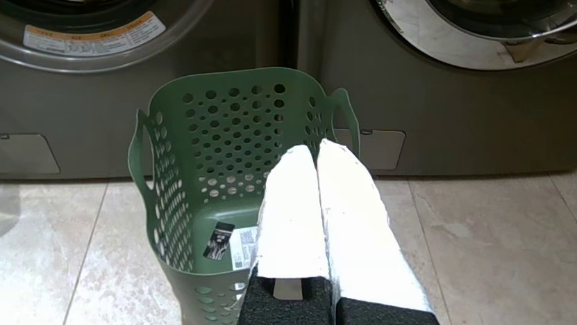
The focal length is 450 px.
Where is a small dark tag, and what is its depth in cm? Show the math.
Pixel: (219, 239)
Edges: (211, 259), (226, 223)
Span in the image = √((226 - 211)² + (259 - 223)²) = 39 px
Physical span ≈ 8.0 cm
Depth = focal length · physical span / span in the image = 450 · 8.0 / 39 = 92.3 cm
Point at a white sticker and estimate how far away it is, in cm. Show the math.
Pixel: (114, 41)
Edges: (24, 45), (164, 28)
Span in the image = √((164 - 24)² + (45 - 28)²) = 141 px
Physical span ≈ 23.4 cm
Depth = focal length · physical span / span in the image = 450 · 23.4 / 141 = 74.7 cm
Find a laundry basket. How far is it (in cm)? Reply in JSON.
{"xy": [228, 117], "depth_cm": 80.5}
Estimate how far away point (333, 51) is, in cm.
77.7
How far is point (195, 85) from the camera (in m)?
0.745
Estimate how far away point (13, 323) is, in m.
0.773
